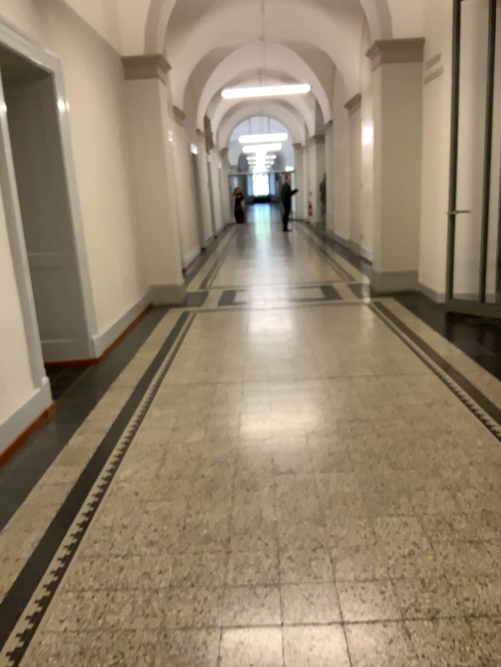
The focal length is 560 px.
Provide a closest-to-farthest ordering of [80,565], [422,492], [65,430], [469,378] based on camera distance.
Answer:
[80,565] < [422,492] < [65,430] < [469,378]

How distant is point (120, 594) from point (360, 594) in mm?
854

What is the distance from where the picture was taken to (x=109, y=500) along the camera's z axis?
105 inches

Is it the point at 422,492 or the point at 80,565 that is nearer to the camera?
the point at 80,565

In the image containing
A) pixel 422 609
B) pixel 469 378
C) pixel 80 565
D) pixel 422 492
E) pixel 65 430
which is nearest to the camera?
pixel 422 609

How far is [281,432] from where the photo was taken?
130 inches

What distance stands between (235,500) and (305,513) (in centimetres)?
34

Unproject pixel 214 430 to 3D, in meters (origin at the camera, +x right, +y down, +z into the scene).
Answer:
(-0.23, 0.59, 3.39)

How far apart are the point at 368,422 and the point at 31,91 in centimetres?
357

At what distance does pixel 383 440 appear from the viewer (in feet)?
10.3

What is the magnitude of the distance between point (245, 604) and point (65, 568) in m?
0.75

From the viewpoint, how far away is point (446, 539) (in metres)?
2.24

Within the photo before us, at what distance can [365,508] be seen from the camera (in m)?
2.48

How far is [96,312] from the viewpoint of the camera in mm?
4992

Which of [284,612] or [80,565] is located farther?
[80,565]

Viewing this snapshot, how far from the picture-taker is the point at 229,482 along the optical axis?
2771 mm

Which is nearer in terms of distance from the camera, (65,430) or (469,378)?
(65,430)

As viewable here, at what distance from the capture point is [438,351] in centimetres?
466

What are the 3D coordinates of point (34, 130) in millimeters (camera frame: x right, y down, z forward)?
(-1719, -1592, 4453)

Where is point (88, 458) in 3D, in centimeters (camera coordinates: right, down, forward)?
(-89, 70, 309)

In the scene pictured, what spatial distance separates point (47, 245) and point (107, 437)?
2072 mm

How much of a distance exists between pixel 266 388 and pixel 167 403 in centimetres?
71

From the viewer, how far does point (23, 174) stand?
4492 mm
